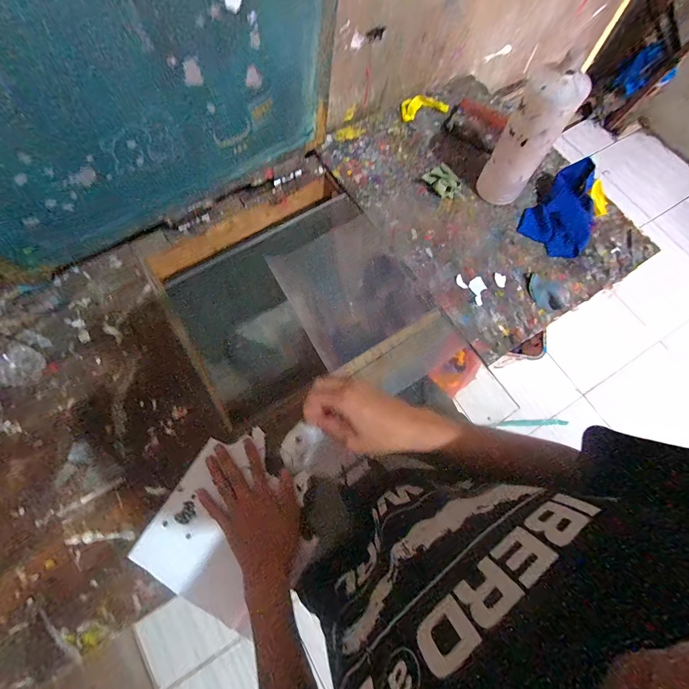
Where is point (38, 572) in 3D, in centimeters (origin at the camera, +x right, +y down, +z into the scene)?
(-41.0, 30.6, 44.6)

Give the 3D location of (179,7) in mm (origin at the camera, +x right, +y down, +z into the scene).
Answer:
(-196, -401, 396)

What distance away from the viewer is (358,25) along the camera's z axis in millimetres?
566

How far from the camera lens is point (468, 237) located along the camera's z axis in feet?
2.041

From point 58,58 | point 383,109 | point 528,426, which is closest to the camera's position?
point 58,58

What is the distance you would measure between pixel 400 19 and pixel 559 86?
0.331m

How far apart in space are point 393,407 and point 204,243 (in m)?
0.502

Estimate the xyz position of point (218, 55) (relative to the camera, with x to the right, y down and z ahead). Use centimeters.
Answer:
(-16.7, -38.3, 44.1)

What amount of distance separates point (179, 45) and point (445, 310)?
52.6cm

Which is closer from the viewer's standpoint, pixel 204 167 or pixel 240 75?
pixel 240 75

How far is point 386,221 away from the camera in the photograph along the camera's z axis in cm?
62.7

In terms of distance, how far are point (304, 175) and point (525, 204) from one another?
443mm

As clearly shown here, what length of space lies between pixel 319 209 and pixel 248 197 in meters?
0.137

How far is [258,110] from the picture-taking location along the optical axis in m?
0.506

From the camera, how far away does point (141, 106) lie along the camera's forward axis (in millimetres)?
466

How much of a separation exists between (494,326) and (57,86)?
2.255 feet

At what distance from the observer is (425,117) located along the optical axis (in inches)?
28.07

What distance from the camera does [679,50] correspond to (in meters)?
1.321

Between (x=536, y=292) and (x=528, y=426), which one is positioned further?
(x=528, y=426)

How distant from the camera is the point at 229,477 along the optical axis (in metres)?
0.474

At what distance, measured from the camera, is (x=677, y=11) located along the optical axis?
1282mm

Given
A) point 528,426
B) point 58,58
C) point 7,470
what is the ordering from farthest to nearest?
point 528,426 > point 7,470 > point 58,58
